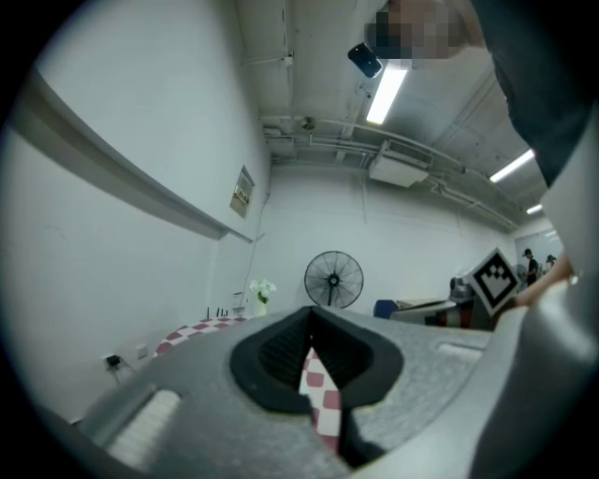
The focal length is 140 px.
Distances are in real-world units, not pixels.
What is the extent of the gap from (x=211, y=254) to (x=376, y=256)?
230.9 cm

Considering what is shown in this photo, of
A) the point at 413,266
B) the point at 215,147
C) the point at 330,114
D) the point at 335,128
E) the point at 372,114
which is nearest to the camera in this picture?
the point at 215,147

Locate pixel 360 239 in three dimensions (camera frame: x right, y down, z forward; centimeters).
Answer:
(90.1, 3.6, 221.1)

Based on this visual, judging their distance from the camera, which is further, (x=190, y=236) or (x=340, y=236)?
(x=340, y=236)

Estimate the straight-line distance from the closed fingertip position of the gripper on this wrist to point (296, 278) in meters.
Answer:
2.01

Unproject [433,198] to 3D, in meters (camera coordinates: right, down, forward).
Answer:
(2.870, -0.874, 2.459)

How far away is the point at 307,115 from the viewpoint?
5.395 feet

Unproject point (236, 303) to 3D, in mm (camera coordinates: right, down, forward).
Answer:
(-927, 887, 1692)

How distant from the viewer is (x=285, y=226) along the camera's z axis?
87.81 inches

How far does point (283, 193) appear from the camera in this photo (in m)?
2.37

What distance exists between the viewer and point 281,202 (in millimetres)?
2332

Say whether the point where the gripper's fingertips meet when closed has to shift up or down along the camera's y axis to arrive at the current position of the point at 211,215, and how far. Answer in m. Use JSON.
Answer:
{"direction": "up", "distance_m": 0.245}

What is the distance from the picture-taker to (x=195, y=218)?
106.2 centimetres

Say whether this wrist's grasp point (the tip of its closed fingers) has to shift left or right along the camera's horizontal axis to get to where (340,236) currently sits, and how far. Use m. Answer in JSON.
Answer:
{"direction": "right", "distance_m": 0.548}

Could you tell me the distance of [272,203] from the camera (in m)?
2.32

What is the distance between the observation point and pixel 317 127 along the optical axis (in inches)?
71.55

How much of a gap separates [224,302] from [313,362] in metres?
1.42

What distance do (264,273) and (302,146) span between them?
213.3 centimetres

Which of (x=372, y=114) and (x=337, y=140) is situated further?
(x=337, y=140)

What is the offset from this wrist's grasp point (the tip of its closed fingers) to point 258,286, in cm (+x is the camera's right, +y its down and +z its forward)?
(-25.4, 20.6, 59.6)

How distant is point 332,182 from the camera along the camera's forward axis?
2436 mm

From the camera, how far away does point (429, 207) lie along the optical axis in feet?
7.88

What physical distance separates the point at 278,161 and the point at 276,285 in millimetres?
2156

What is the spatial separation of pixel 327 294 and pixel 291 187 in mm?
1826

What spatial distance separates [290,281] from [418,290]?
2.23m

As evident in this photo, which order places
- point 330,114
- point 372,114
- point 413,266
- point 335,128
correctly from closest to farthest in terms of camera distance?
point 372,114, point 330,114, point 335,128, point 413,266
